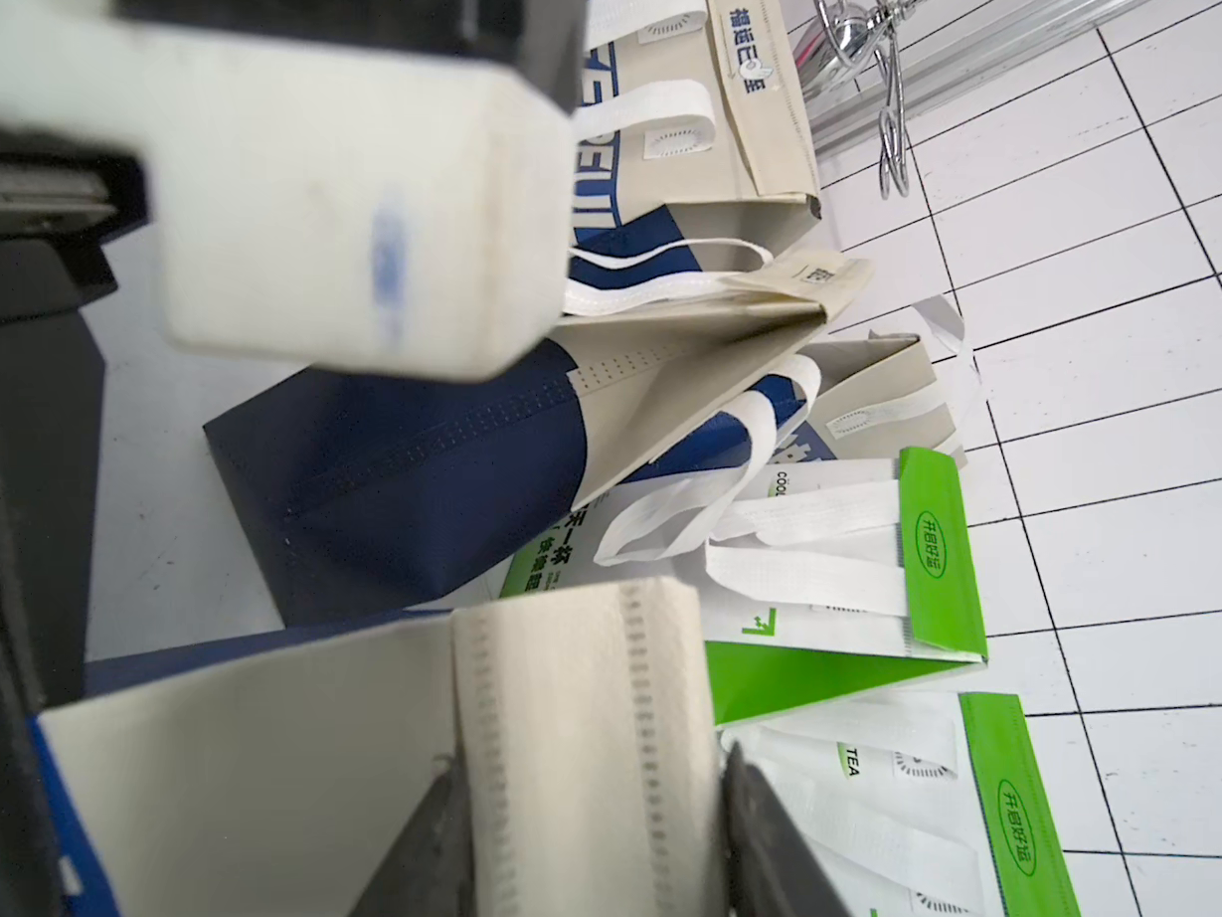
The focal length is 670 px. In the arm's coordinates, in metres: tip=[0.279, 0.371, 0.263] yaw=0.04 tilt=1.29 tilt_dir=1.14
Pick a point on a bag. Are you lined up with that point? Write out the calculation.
Bag: at (393, 481)
Spot straight below the gripper: (599, 806)
Error right in the image ≈ 0.061 m (as if seen from straight overhead; perspective puts the point's pixel left of the landing spot)
Error up in the image ≈ 0.114 m
Image right, in the arm's axes = (cos(yaw), sin(yaw)) = (cos(0.04), sin(0.04)) = (0.999, 0.040)
Image up, in the arm's axes = (-sin(yaw), cos(yaw)) = (-0.040, 0.999)
Move = error right · image right + error up · image up = 0.061 · (0.999, 0.040) + 0.114 · (-0.040, 0.999) = (0.056, 0.116) m
Goal = tip + move = (0.279, 0.371) + (0.056, 0.116) = (0.335, 0.487) m
Length of the move = √(0.056² + 0.116²) = 0.129 m
Lined up (within 0.02 m)? 0.129 ≥ 0.02, so no
